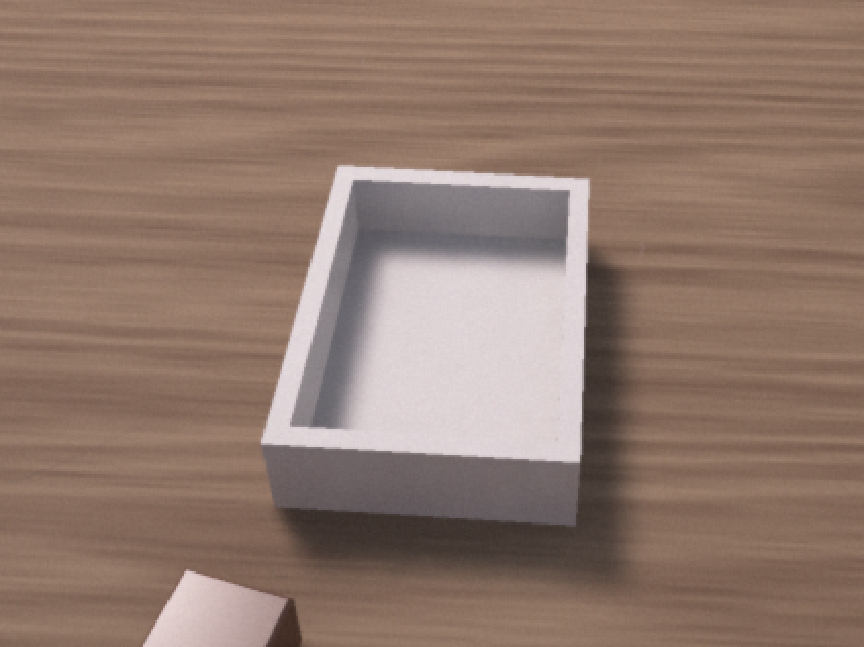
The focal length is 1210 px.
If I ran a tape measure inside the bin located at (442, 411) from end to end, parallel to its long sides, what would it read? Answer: 7.1 cm
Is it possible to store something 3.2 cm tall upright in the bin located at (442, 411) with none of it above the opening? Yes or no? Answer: No
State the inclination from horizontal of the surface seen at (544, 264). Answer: 0°
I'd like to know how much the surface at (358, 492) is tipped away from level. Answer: 90°
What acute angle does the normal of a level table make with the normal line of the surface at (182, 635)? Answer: 0°
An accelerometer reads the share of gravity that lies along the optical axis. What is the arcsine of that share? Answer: 47°
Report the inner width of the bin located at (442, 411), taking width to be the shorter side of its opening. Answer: 5.0 cm
